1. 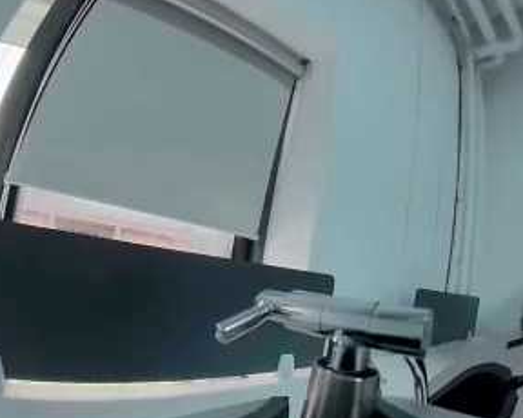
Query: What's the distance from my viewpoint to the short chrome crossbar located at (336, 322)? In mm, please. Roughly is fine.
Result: 78 mm or so.
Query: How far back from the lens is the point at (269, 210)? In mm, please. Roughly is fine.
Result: 943 mm or so.
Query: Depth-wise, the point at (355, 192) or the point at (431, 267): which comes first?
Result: The point at (355, 192) is nearer.
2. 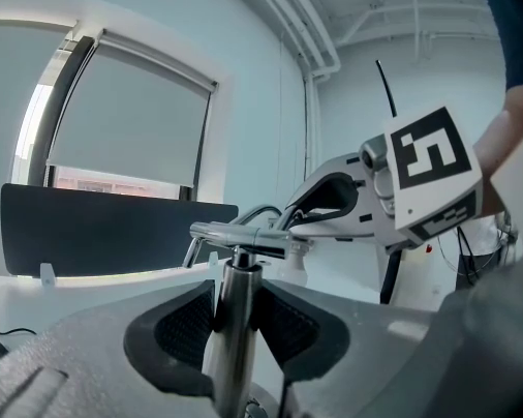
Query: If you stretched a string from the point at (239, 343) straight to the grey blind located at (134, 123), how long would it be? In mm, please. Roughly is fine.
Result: My estimate is 845 mm.
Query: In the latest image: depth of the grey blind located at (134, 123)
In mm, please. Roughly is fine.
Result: 507 mm from the camera.
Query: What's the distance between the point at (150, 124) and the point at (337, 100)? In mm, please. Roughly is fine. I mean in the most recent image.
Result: I get 2072 mm.
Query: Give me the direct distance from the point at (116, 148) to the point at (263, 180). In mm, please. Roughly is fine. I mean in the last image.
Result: approx 816 mm
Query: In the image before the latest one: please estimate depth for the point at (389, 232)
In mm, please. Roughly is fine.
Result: Depth: 951 mm.
